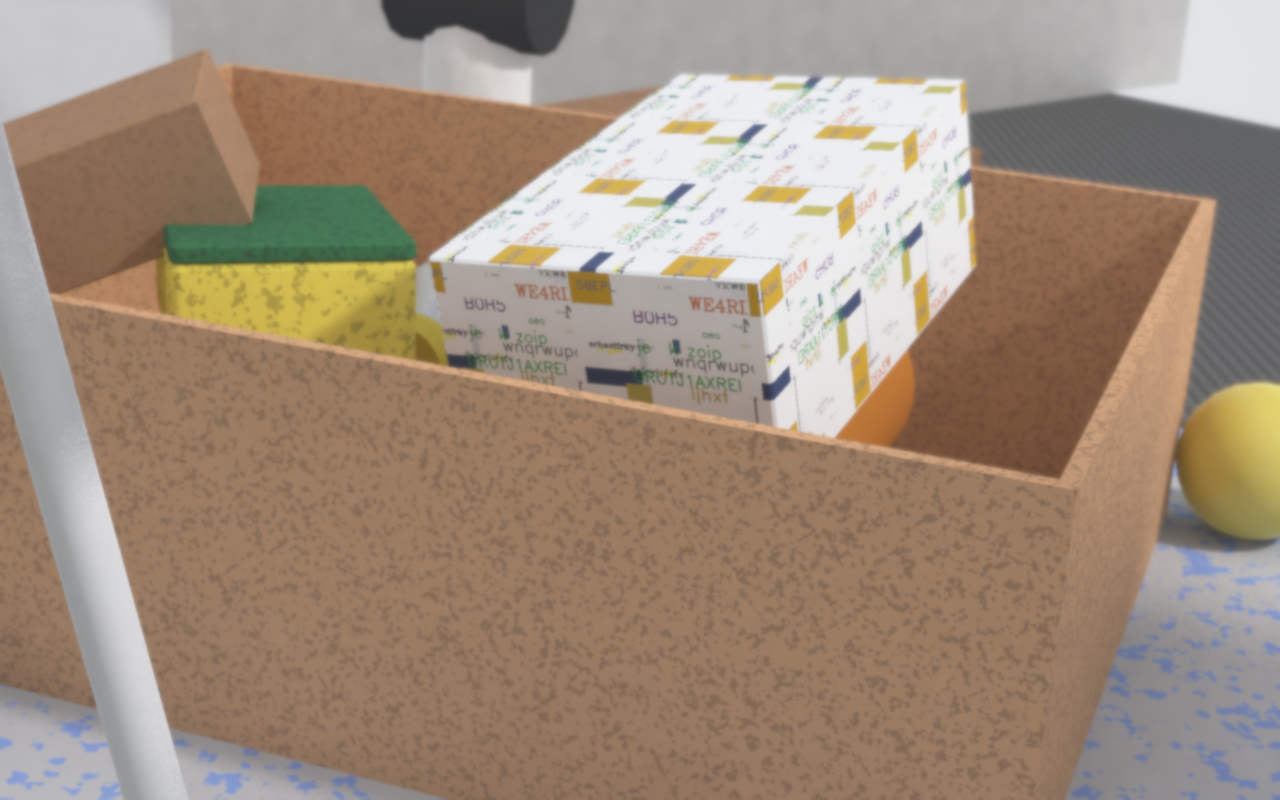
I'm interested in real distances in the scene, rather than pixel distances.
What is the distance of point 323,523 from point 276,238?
0.12m

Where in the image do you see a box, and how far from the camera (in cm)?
(726,249), 53.2 cm

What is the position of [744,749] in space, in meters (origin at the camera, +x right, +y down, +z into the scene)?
(0.026, 0.087, 0.512)

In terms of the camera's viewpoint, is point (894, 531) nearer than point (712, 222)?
Yes

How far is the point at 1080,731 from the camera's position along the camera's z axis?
22.73 inches

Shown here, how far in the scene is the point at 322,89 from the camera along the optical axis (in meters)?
0.83

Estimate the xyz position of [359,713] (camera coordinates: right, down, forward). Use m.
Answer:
(-0.075, 0.084, 0.551)

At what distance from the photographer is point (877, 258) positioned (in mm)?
582

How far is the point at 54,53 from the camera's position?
125.0 cm

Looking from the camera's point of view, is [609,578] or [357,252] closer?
[609,578]

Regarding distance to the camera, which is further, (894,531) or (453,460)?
(453,460)

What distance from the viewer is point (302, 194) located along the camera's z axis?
0.70 metres

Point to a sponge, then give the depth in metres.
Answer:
(299, 270), 0.612 metres

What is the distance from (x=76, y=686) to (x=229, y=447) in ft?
0.32

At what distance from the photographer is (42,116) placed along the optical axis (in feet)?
2.16

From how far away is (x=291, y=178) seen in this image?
0.85 m

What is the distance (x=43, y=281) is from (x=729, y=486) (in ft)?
0.60

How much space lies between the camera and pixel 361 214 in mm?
663

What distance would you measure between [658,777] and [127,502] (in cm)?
16.2
